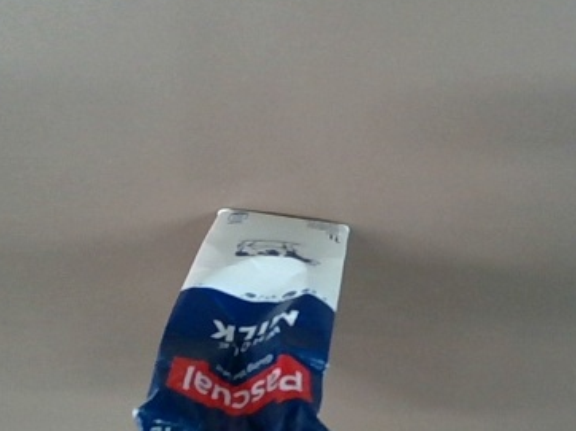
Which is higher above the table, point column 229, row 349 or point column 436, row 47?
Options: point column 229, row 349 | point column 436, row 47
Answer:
point column 229, row 349
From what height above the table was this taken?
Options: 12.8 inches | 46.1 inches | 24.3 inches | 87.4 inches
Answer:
12.8 inches
